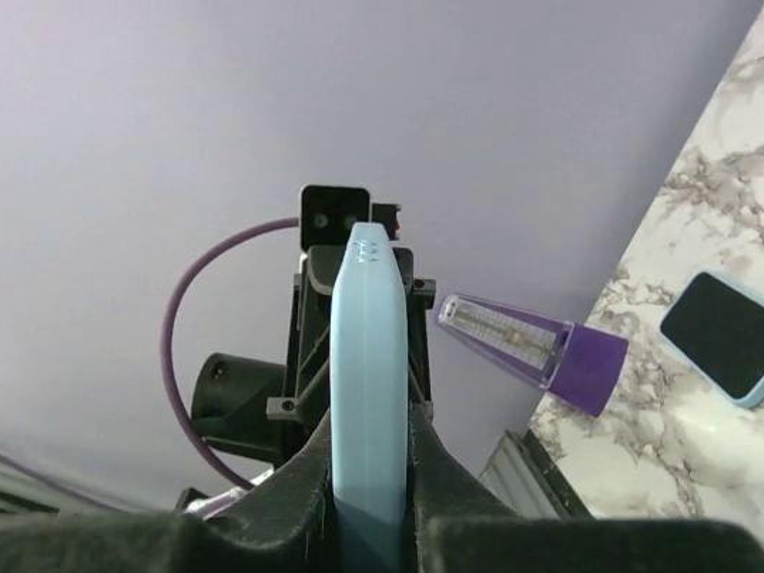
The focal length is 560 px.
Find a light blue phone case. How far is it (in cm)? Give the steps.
Pixel: (368, 321)
Endpoints: (332, 442), (406, 441)
Size in the image = √((406 − 332)² + (442 − 441)²) = 74 px
Actual size ≈ 1.2 cm
Depth = focal length × actual size ÷ size in the image = 560 × 1.2 ÷ 74 = 9.1 cm
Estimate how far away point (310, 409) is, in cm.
23.9
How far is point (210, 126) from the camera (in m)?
0.633
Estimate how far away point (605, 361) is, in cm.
59.9
